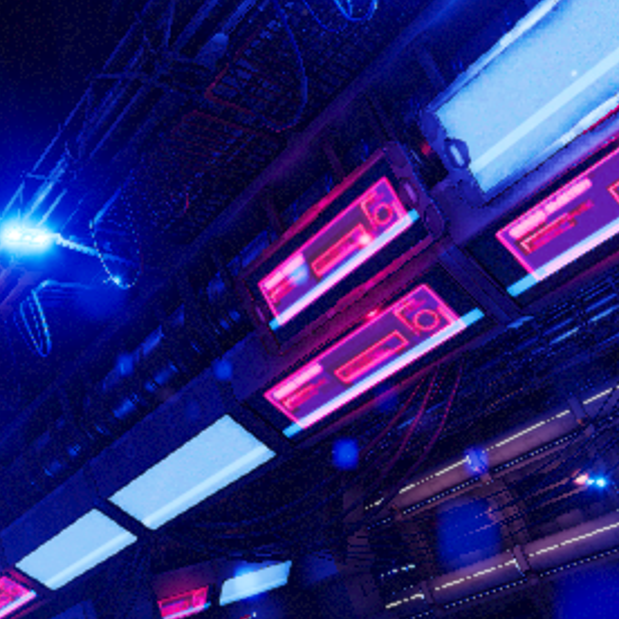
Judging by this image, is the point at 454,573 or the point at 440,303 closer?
the point at 440,303

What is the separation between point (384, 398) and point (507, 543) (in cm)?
2144

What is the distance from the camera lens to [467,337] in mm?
11407

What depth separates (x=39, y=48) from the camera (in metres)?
54.1

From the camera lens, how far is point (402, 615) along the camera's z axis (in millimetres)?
33033

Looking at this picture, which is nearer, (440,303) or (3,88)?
(440,303)

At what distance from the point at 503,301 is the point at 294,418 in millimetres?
4412

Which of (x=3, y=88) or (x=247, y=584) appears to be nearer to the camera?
(x=247, y=584)

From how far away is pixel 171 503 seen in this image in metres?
15.3

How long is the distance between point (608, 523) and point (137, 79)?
2328cm

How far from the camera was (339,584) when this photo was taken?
31599 millimetres

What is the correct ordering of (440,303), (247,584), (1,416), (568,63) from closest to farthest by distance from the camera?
(568,63) < (440,303) < (1,416) < (247,584)

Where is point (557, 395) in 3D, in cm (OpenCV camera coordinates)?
(1026, 382, 3024)

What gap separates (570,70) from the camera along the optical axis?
366 inches

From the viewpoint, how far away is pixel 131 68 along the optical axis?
2330 cm

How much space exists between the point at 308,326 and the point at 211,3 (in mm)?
12881

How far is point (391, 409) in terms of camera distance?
26413 mm

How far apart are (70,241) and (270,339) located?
3.96 m

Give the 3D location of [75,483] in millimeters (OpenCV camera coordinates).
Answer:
(-5584, 4188, 16352)

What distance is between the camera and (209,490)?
14815mm

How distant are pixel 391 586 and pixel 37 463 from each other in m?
22.3

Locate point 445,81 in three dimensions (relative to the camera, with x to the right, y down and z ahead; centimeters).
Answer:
(189, -313, 1088)

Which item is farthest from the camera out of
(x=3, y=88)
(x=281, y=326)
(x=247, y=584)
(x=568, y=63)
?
(x=3, y=88)
